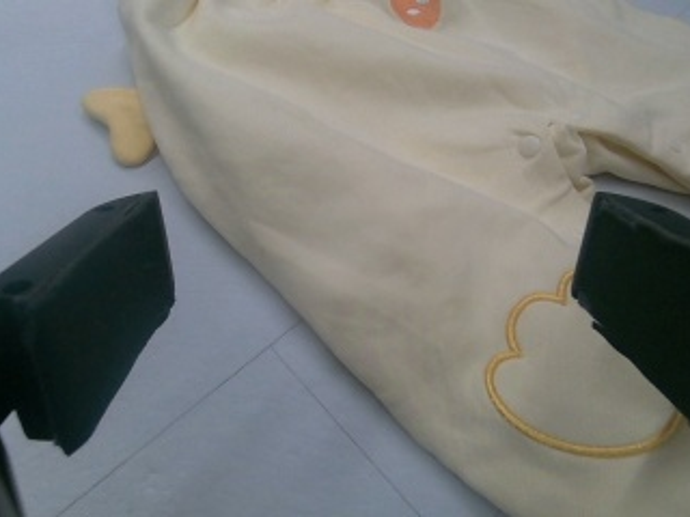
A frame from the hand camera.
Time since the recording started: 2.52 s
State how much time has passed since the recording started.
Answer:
2.52 seconds
how far is it the surface at (516,281) to the surface at (494,451)
A rough figure will do.
Answer:
2 inches
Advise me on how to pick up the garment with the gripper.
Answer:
Pinch a fold of the soft fabric gently and lift slowly, without pulling on the snaps or the small yellow tab.
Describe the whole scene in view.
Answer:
A cream-coloured baby garment with snap fasteners lies spread on a pale, bluish-grey surface marked with thin lines. It has a yellow cloud-like outline stitched on it, an orange patch near the top and a small yellow tab sticking out at one side. Two dark gripper fingers reach in from the left and right edges.
What's the distance to the surface at (313,485) from the camera position? A rough figure will do.
Answer:
6 inches
What's the distance to the legs at (572,378) from the camera position? A rough figure will do.
Answer:
6 inches
the depth at the surface at (300,46)? A rough figure will do.
Answer:
8 inches
